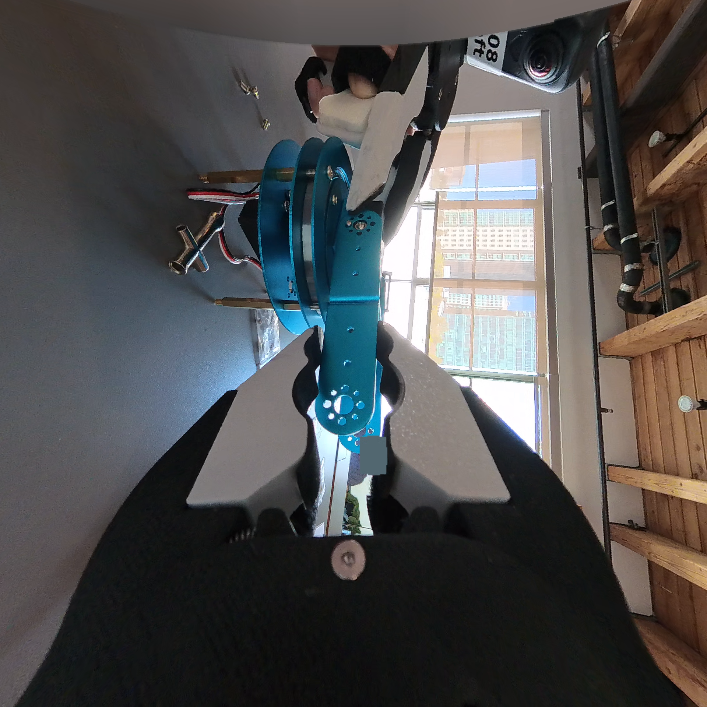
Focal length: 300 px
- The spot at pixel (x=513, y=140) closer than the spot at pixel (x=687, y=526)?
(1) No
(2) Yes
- 1
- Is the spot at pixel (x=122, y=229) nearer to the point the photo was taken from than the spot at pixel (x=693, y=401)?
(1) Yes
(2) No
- 1
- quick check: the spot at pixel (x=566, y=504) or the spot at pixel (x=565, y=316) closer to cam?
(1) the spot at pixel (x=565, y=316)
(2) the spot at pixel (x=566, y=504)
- 2
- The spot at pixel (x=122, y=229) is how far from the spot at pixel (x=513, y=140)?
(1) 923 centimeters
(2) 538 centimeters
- 2
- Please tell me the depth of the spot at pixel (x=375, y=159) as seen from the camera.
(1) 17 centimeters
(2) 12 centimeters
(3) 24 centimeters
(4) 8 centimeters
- 1
